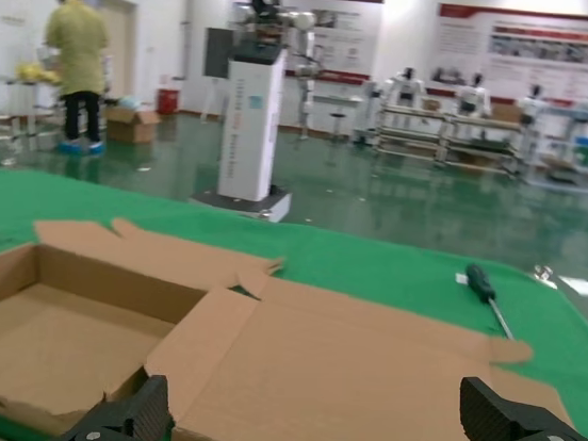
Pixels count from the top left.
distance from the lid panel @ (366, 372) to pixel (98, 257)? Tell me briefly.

The segment joining the lid panel @ (366, 372) and pixel (98, 257) has a length of 0.3 m.

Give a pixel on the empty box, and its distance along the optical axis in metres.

(35, 340), 0.4 m

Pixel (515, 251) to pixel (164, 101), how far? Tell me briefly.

Between pixel (515, 251) and pixel (164, 101), the distance is 5.8 m.

